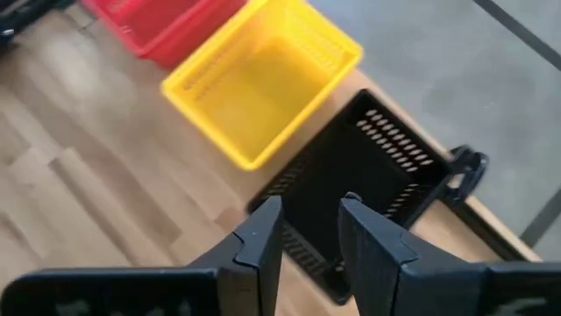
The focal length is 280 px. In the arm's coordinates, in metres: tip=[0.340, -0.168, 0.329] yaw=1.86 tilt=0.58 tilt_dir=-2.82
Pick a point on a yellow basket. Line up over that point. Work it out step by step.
Yellow basket: pixel (259, 75)
Going straight down, the gripper lands at: (295, 219)
Offset right in the image ≈ -0.047 m
Offset up in the image ≈ 0.172 m
Image right, in the arm's axes = (cos(yaw), sin(yaw)) = (cos(1.86), sin(1.86)) = (-0.285, 0.958)
Image up, in the arm's axes = (-sin(yaw), cos(yaw)) = (-0.958, -0.285)
Move = offset right * image right + offset up * image up = -0.047 * (-0.285, 0.958) + 0.172 * (-0.958, -0.285) = (-0.151, -0.094) m
Target = tip + move = (0.340, -0.168) + (-0.151, -0.094) = (0.189, -0.262) m
Length of the move = sqrt((-0.151)^2 + (-0.094)^2) = 0.178 m
Already lined up (within 0.02 m)? 0.178 >= 0.02, so no
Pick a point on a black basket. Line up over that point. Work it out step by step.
Black basket: pixel (398, 183)
Going straight down, the gripper lands at: (295, 219)
Offset right in the image ≈ 0.113 m
Offset up in the image ≈ 0.038 m
Image right, in the arm's axes = (cos(yaw), sin(yaw)) = (cos(1.86), sin(1.86)) = (-0.285, 0.958)
Image up, in the arm's axes = (-sin(yaw), cos(yaw)) = (-0.958, -0.285)
Move = offset right * image right + offset up * image up = 0.113 * (-0.285, 0.958) + 0.038 * (-0.958, -0.285) = (-0.069, 0.097) m
Target = tip + move = (0.340, -0.168) + (-0.069, 0.097) = (0.271, -0.071) m
Length of the move = sqrt((-0.069)^2 + 0.097^2) = 0.119 m
Already lined up (within 0.02 m)? 0.119 >= 0.02, so no
